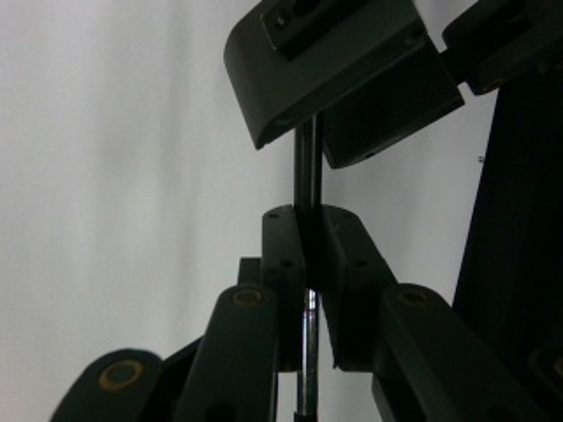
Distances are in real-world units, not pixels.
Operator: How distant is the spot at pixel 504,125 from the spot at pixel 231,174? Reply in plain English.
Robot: 13.8 centimeters
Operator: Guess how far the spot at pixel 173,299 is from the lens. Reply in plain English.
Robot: It's 17.8 centimeters away.
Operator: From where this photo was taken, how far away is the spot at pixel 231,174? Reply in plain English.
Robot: That's 17.3 centimeters.
